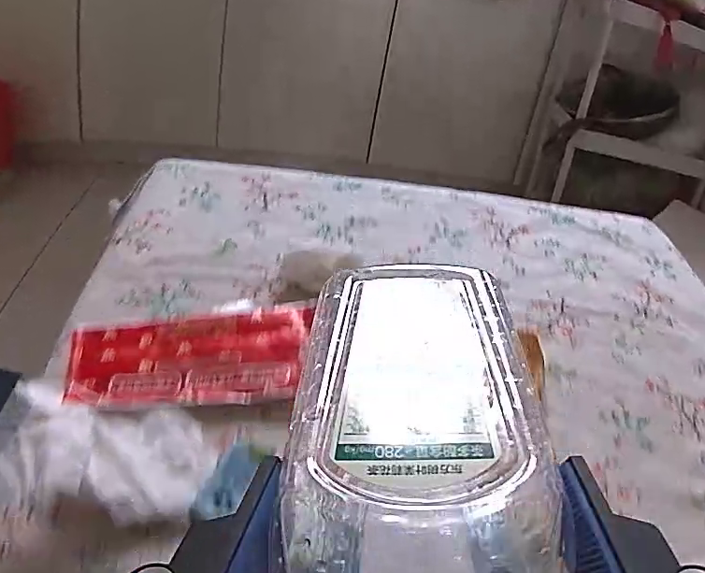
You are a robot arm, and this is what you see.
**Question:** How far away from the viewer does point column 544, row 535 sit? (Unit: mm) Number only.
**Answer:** 93

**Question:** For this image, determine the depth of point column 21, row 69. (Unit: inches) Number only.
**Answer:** 47.1

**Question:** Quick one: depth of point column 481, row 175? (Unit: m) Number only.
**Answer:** 1.389

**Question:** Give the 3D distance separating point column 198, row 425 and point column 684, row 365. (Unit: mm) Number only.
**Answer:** 328

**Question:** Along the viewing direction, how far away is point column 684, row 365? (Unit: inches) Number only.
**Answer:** 14.3

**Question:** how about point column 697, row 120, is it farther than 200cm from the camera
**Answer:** no

